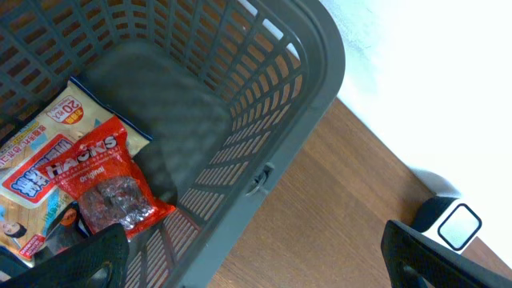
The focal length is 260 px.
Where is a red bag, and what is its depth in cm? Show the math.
Pixel: (94, 171)
Edges: (76, 142), (137, 232)
Span in pixels = sqrt((137 - 76)^2 + (232 - 142)^2) = 109 px
Real span: about 14.4 cm
Distance = focal length * real span / span in pixels = 260 * 14.4 / 109 = 34.3 cm
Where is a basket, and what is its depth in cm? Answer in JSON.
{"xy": [218, 70], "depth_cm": 38.6}
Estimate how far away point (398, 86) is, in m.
0.47
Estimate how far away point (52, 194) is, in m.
0.33
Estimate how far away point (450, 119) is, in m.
0.46
